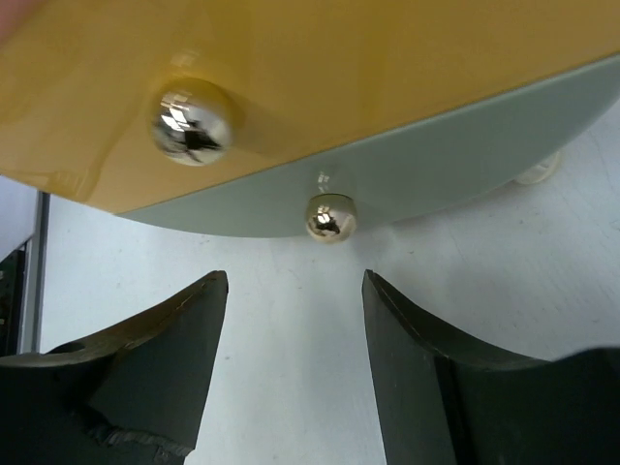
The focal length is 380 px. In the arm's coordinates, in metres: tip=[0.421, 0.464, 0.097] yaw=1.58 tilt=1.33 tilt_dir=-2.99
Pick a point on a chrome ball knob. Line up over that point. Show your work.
Chrome ball knob: pixel (190, 123)
Going straight down, the gripper lands at: (366, 312)
Error right in the image: about 0.014 m (measured in the arm's xy plane; from this camera angle, the point appears left of the landing spot)
Error up in the image: about 0.021 m
Image right, in the arm's axes = (cos(yaw), sin(yaw)) = (cos(1.58), sin(1.58)) = (-0.009, 1.000)
Image up, in the arm's axes = (-sin(yaw), cos(yaw)) = (-1.000, -0.009)
Move = error right * image right + error up * image up = 0.014 * (-0.009, 1.000) + 0.021 * (-1.000, -0.009) = (-0.021, 0.014) m
Goal = tip + move = (0.421, 0.464) + (-0.021, 0.014) = (0.400, 0.478) m
Length of the move = sqrt((-0.021)^2 + 0.014^2) = 0.025 m
Lined up to begin with (within 0.02 m)? 0.025 >= 0.02, so no
